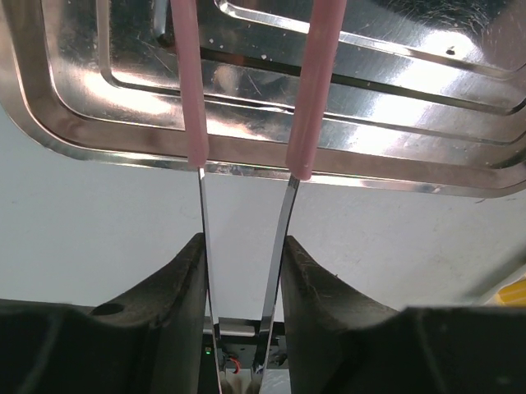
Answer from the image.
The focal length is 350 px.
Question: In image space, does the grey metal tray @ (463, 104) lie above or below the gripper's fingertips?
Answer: Above.

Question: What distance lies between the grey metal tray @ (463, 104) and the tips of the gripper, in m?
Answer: 0.161 m.

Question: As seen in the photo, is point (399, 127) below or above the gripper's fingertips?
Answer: Above.

